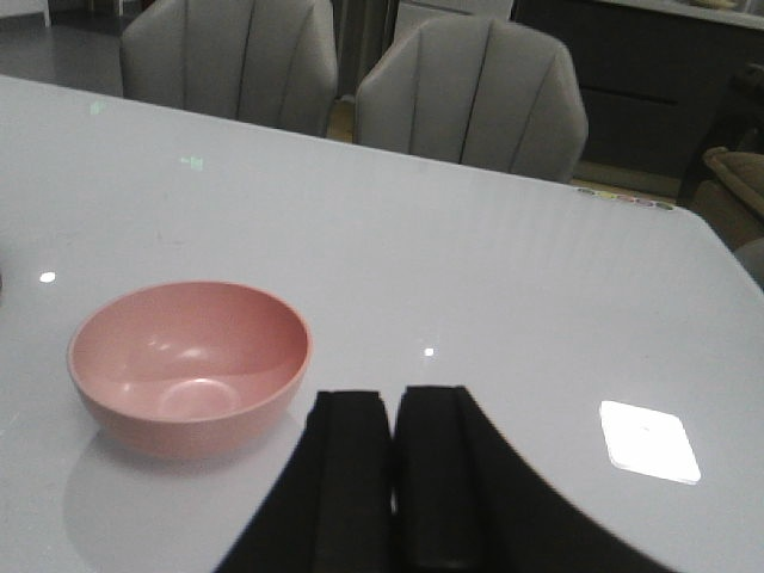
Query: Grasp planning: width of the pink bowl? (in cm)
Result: 13.0 cm
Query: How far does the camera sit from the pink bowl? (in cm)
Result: 39.1 cm
